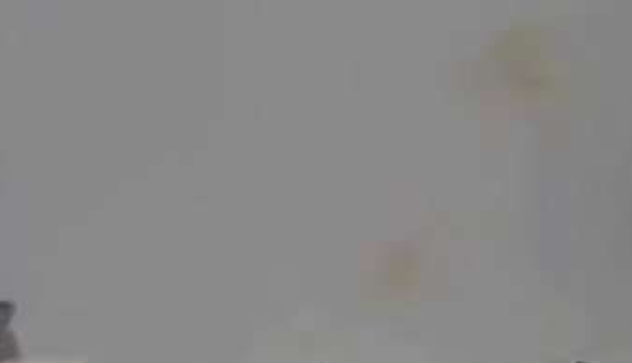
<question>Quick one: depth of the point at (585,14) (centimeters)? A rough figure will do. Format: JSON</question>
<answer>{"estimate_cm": 60}</answer>
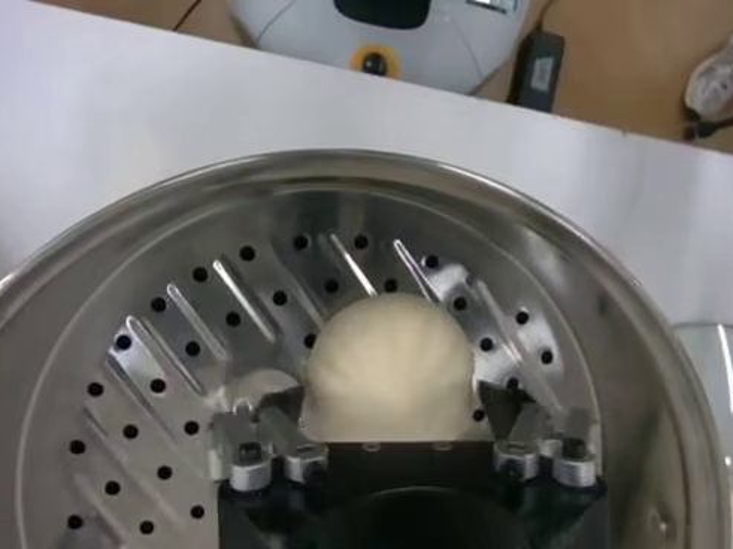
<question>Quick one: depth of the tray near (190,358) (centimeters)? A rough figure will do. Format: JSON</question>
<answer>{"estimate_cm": 22}</answer>
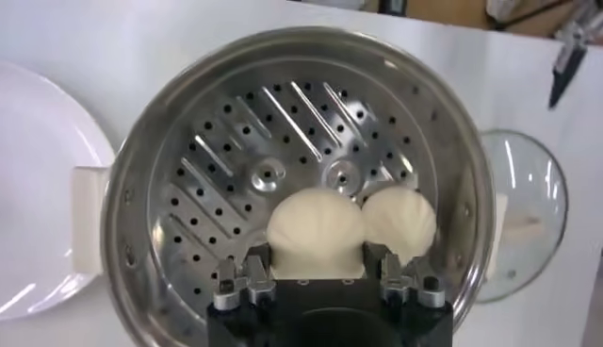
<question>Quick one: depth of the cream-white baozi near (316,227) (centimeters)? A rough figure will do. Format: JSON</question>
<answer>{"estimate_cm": 22}</answer>
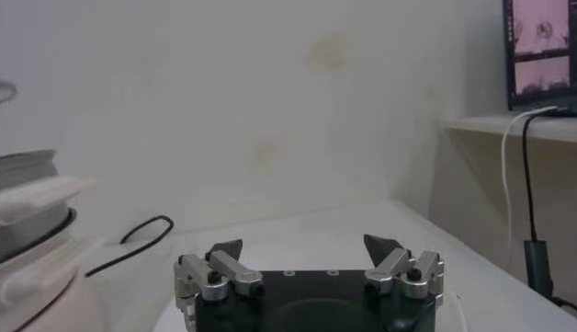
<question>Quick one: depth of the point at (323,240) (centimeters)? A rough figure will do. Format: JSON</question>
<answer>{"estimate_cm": 52}</answer>
